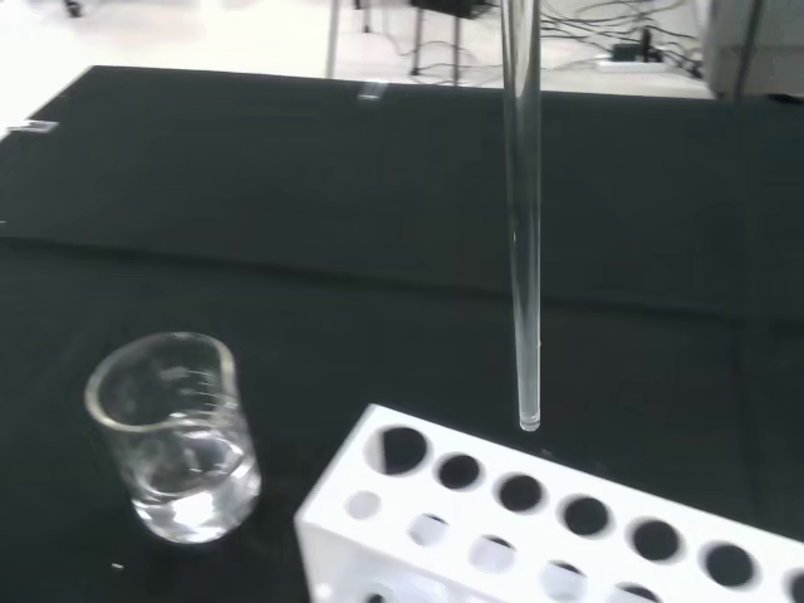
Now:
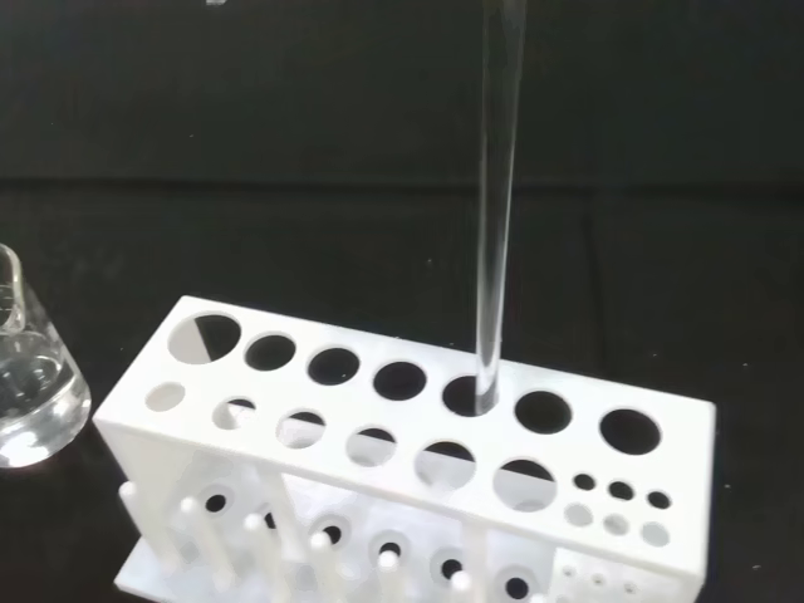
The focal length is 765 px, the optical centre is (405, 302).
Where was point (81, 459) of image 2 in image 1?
[249, 542]
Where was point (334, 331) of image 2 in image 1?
[520, 457]
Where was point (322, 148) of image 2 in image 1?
[468, 253]
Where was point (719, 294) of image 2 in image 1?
out of view
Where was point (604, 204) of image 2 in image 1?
[751, 336]
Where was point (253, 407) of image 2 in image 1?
[445, 526]
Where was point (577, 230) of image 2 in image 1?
[724, 361]
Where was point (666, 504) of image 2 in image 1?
out of view
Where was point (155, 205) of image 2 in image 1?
[313, 296]
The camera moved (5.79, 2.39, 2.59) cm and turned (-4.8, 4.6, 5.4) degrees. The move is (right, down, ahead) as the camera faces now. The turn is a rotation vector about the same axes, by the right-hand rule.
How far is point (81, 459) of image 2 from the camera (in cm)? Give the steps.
In image 1: (249, 542)
Lens distortion: small
With the camera's turn undone = (249, 542) rotated by (4.8, -4.6, -5.4) degrees = (209, 493)
Parallax in x = 209 - 81 = 128 px
Pixels from centre = 209 - 405 = -196 px
Depth = (focal length * move right - pixels from centre * move ahead) / parallax = (765 * 5.79 - (-196) * 2.59) / 128 = (4429.35 - (-507.64)) / 128 = 4936.99 / 128 = 38.6 cm
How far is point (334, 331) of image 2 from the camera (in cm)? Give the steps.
In image 1: (520, 457)
Lens distortion: small
With the camera's turn undone = (520, 457) rotated by (4.8, -4.6, -5.4) degrees = (468, 382)
Parallax in x = 468 - 334 = 134 px
Pixels from centre = 468 - 405 = 63 px
Depth = (focal length * move right - pixels from centre * move ahead) / parallax = (765 * 5.79 - 63 * 2.59) / 134 = (4429.35 - 163.17) / 134 = 4266.18 / 134 = 31.8 cm
